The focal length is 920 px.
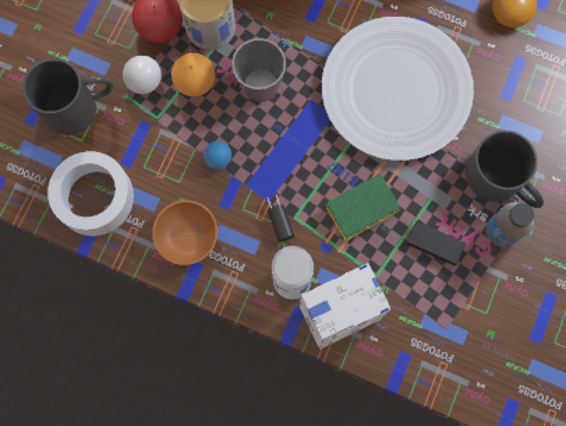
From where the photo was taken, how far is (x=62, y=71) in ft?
4.241

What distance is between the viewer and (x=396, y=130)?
1328mm

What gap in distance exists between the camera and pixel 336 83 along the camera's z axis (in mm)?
1334

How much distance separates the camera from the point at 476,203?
4.297ft

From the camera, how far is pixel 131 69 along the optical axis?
129.8cm

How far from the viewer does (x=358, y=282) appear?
1138mm

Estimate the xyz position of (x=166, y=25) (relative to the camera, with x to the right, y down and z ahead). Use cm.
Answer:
(-16.8, -26.9, 130.8)

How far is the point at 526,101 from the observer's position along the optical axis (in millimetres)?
1340

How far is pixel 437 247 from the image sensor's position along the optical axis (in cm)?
127.9
